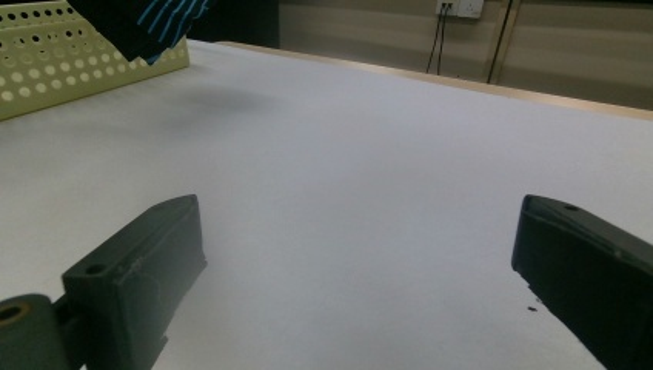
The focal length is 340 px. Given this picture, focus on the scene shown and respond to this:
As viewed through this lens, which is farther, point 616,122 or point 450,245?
point 616,122

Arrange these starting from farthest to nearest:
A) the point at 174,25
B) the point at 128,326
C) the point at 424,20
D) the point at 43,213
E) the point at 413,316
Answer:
the point at 424,20, the point at 174,25, the point at 43,213, the point at 413,316, the point at 128,326

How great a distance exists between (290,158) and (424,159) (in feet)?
0.365

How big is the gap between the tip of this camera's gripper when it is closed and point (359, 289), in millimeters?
77

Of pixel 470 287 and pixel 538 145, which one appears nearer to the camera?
pixel 470 287

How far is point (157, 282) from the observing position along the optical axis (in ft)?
0.227

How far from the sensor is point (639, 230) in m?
0.205

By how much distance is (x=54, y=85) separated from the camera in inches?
14.29

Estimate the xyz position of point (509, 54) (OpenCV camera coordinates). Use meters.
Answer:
(0.719, -0.513, 1.298)

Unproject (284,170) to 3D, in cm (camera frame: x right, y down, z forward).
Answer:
(-3.2, -1.2, 26.6)

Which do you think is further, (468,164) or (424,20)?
(424,20)

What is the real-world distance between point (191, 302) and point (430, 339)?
11.7 cm

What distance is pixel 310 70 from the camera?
1.555 feet

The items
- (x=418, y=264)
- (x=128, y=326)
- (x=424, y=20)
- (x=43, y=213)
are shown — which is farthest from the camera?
(x=424, y=20)

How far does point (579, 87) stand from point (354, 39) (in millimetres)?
918

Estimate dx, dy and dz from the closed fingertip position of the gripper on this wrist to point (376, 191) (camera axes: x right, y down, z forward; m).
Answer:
(0.028, -0.004, 0.129)

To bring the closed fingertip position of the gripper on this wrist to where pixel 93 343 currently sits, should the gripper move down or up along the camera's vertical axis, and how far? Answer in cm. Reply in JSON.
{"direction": "down", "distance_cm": 2.0}

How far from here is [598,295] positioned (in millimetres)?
70

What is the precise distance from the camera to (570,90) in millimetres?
1254

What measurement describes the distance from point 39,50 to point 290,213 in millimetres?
336

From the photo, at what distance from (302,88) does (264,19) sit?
1108 millimetres

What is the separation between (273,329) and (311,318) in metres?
0.019

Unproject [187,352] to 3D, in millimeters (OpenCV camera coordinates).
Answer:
(-61, 74, 148)

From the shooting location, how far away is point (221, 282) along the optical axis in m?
0.178

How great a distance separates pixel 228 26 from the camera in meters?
1.262

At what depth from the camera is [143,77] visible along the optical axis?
0.445 m

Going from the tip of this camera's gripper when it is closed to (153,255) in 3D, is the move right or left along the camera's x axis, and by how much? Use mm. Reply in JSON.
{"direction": "left", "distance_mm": 44}
